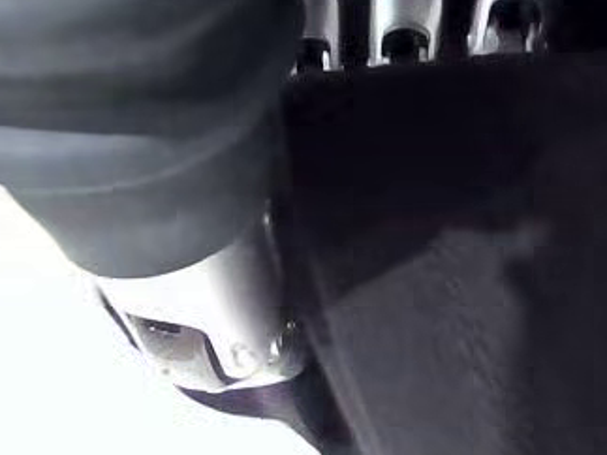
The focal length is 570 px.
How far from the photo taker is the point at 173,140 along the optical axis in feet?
0.188

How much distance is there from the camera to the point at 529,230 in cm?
7.4

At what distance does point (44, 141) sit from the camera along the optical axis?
0.057 metres

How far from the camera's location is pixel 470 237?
75 mm

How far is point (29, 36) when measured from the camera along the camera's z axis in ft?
0.164

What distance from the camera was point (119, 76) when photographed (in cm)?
5.5

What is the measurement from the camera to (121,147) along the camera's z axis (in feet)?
0.191

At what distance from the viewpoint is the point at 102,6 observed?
4.8 centimetres
